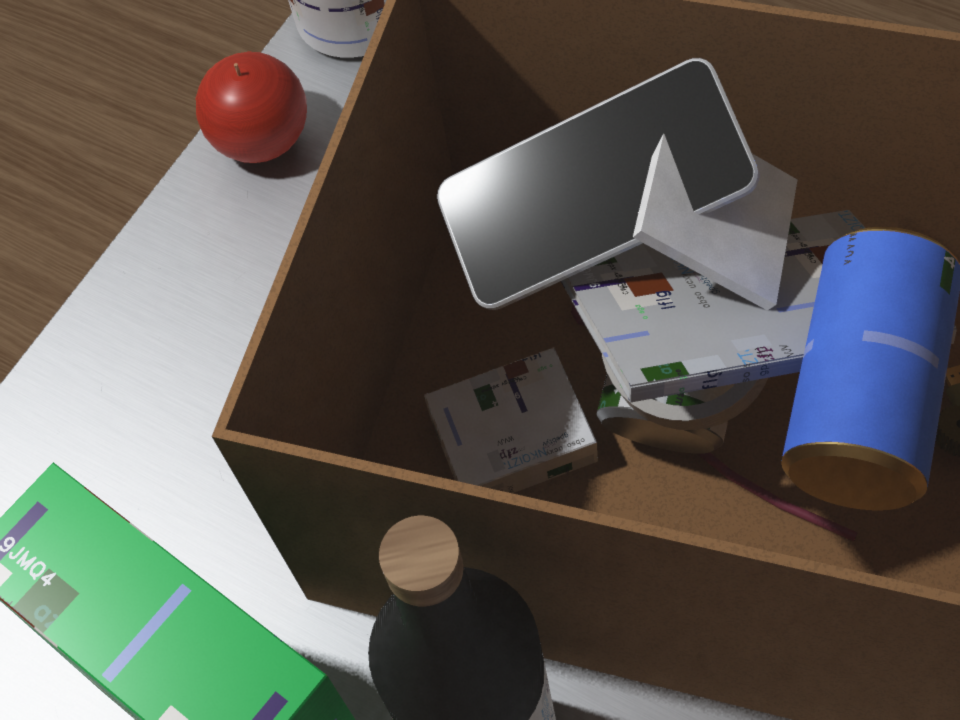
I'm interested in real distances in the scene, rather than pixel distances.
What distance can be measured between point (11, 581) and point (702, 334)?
1.138 feet

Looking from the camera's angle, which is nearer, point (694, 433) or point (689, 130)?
point (689, 130)

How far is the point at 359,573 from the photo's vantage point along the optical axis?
80.0 centimetres

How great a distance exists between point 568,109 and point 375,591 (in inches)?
11.98

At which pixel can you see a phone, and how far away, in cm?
(592,183), 76.8 cm

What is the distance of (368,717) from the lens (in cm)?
83.5

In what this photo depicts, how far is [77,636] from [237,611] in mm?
71

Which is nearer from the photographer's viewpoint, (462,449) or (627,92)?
(627,92)

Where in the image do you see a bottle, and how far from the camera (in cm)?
(452,635), 59.7 cm

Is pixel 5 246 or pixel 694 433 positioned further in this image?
pixel 5 246

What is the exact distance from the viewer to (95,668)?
0.646 metres

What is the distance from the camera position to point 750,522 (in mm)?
866

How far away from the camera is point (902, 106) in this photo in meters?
0.801

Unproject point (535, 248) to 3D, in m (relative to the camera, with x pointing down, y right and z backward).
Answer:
(-0.058, 0.029, -0.773)

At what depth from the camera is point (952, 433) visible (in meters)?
0.853

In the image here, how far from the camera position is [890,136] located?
2.708ft

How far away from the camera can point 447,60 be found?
0.877 meters

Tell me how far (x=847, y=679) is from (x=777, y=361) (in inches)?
6.27

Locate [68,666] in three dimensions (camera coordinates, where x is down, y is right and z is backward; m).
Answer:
(0.178, -0.239, -0.867)
